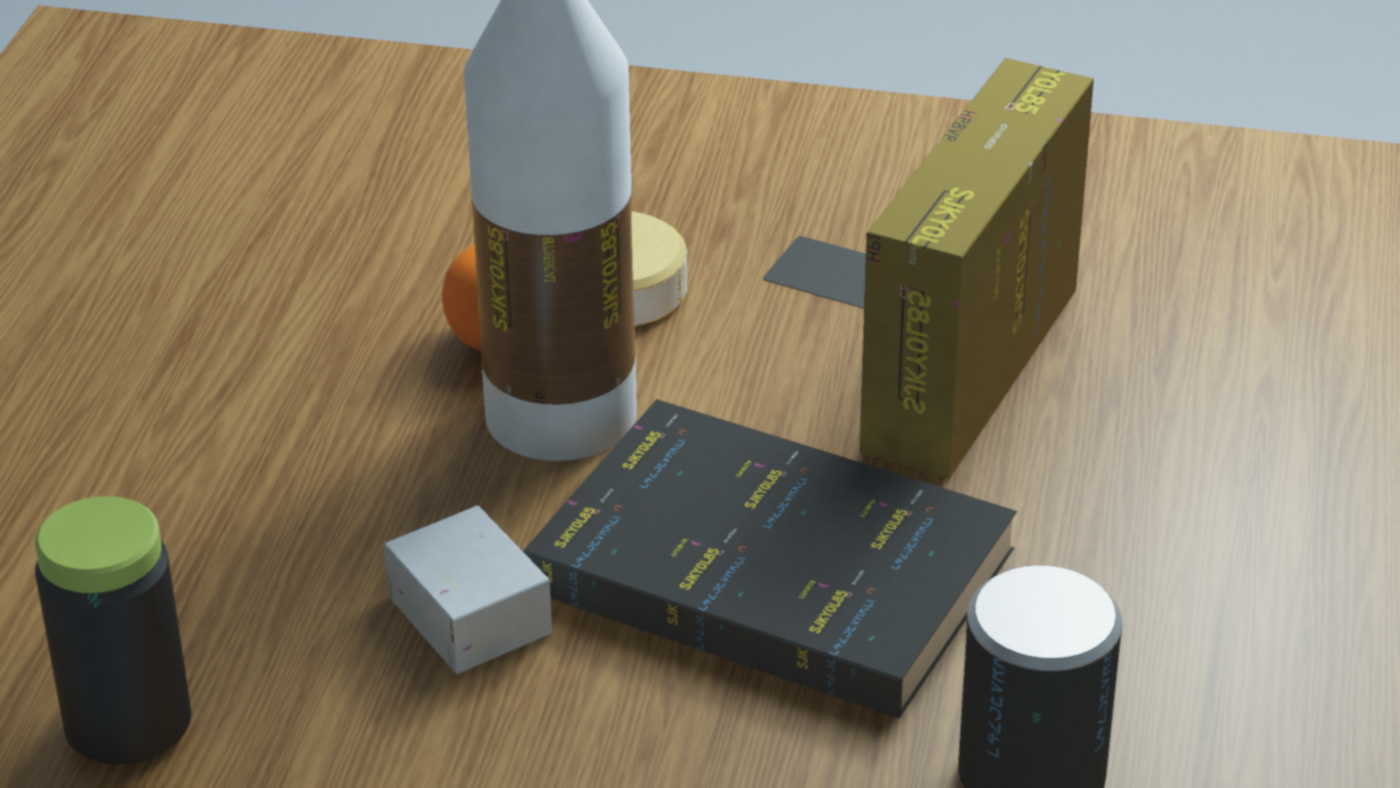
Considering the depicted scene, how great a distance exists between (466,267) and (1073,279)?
14.62 inches

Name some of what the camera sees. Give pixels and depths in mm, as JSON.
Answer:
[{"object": "box", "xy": [973, 266], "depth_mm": 1611}, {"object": "jar", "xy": [112, 630], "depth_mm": 1439}]

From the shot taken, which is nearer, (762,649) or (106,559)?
(106,559)

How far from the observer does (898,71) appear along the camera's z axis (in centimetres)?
351.9

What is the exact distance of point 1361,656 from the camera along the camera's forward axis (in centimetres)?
155.8

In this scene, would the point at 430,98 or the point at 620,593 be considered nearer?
the point at 620,593

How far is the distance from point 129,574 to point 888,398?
456mm

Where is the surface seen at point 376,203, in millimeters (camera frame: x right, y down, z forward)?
(-208, -122, 1910)

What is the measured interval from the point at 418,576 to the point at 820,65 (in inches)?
80.91

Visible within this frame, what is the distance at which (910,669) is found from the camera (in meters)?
1.52

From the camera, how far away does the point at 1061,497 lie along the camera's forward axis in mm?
1666

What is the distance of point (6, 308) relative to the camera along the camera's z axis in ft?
5.97

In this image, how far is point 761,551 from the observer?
1.59 metres

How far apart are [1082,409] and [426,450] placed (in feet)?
1.25

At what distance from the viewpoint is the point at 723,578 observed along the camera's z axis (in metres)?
1.57

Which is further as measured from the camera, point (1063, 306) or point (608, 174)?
point (1063, 306)

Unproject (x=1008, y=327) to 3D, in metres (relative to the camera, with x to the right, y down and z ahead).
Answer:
(0.177, -0.038, 1.708)

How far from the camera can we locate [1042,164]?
1.68 metres
